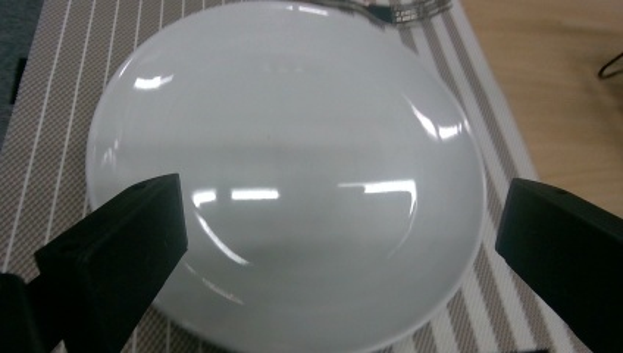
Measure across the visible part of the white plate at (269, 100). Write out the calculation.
True span ≈ 19.5 cm
Edges: (87, 177), (482, 177)
Apparent span = 482 - 87 = 395 px
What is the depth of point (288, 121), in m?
0.184
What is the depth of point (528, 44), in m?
0.274
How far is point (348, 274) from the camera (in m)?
0.155
